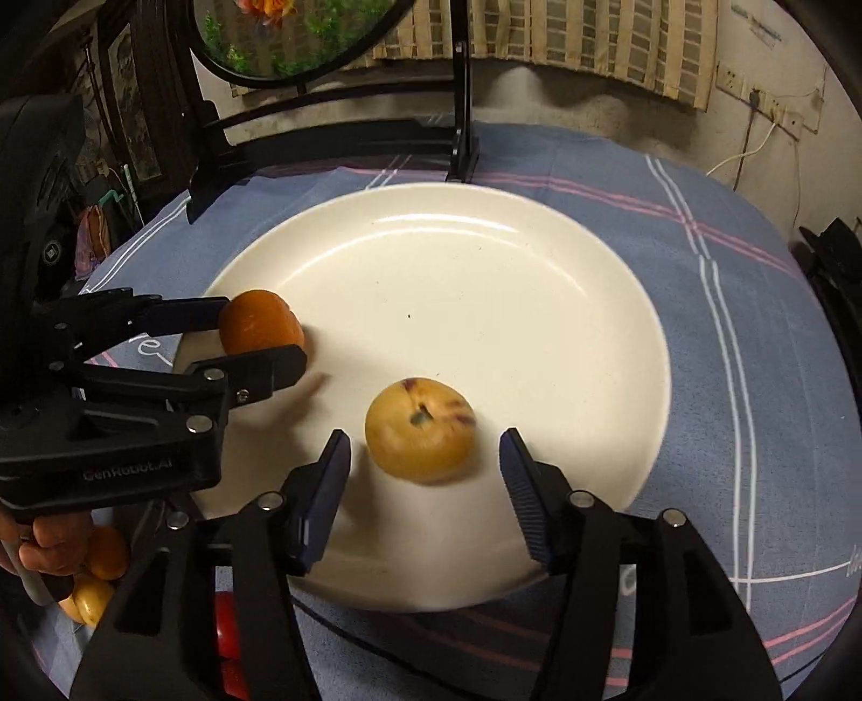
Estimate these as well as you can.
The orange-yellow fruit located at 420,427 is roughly 4.0 cm across.
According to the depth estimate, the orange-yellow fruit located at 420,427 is 11.1 cm from the camera.
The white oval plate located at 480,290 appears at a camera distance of 19.1 cm.
